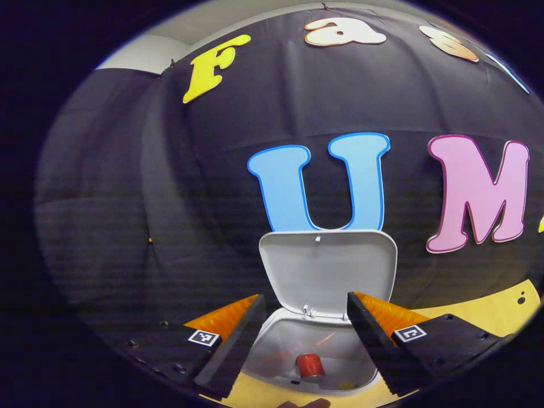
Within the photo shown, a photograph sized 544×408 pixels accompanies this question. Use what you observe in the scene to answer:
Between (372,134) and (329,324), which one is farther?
(372,134)

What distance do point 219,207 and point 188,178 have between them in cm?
17.0

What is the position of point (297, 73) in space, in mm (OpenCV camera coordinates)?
(43, -383, 351)

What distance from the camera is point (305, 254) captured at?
22.7 cm

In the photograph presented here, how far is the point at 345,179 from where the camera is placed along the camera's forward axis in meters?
0.35

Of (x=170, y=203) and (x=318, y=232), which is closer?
(x=318, y=232)

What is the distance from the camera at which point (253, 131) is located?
43.8 centimetres

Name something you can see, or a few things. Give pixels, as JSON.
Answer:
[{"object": "white plastic bin", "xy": [315, 351]}]

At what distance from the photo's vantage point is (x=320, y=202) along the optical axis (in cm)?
39.2

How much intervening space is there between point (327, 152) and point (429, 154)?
22.0 centimetres

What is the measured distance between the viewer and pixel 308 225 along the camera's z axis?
41.7cm

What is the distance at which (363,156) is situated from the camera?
0.32 metres

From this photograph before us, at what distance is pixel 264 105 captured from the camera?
1.341 ft

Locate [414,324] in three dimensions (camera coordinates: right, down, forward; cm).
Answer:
(7.2, 7.5, 5.3)

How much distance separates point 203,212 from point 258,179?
26.8cm

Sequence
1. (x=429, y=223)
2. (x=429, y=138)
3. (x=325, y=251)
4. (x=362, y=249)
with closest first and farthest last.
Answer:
1. (x=362, y=249)
2. (x=325, y=251)
3. (x=429, y=138)
4. (x=429, y=223)

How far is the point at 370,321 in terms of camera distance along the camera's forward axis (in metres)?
0.07

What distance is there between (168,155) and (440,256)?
918 millimetres
